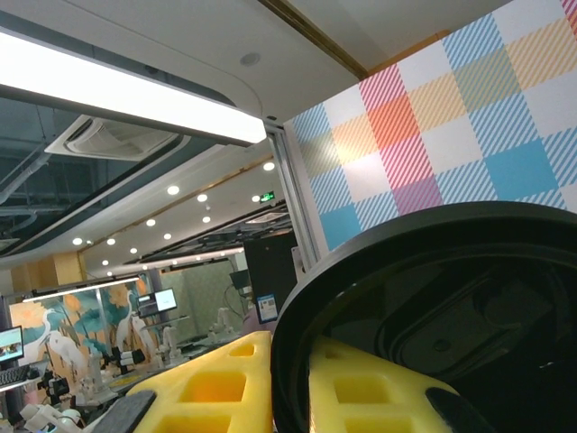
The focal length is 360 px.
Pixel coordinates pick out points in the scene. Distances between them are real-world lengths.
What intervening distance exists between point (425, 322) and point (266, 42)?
2746 mm

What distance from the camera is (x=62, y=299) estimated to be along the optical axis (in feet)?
11.093

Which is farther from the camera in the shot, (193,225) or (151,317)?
(193,225)

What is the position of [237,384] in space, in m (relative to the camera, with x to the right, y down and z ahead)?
(-0.009, 0.032, 0.069)

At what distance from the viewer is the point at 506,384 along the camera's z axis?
0.096 m

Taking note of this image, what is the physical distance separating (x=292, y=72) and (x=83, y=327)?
305.7cm

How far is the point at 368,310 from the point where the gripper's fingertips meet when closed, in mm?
23

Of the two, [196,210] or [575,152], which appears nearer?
[575,152]

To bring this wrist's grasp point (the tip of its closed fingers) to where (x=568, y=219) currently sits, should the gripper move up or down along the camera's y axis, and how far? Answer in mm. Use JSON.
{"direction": "up", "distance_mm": 35}

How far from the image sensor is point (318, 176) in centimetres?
79.8

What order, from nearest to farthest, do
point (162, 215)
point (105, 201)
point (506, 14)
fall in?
point (506, 14) → point (105, 201) → point (162, 215)

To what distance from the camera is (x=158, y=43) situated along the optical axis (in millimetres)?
2222

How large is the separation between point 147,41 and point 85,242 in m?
3.402

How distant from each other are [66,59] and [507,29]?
68.3 centimetres

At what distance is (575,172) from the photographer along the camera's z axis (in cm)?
56.5

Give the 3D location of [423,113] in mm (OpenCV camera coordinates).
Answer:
(269, -203, 684)

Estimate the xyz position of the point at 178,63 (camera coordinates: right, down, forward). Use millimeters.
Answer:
(-737, -1078, 2463)

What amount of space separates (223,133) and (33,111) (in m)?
3.359

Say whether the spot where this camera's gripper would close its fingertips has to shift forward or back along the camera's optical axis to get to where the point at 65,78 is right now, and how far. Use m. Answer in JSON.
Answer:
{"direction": "forward", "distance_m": 0.318}

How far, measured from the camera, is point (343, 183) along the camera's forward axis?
772mm

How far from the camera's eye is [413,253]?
7.3 cm

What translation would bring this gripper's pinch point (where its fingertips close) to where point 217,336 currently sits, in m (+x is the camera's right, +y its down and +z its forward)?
(-0.741, 1.285, 3.830)

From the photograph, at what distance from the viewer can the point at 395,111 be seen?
0.710 meters

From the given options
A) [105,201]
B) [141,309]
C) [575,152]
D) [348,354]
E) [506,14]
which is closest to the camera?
[348,354]

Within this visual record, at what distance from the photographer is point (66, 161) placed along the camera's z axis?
389.3cm

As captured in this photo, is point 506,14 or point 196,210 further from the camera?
point 196,210

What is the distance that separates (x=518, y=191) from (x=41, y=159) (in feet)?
13.460
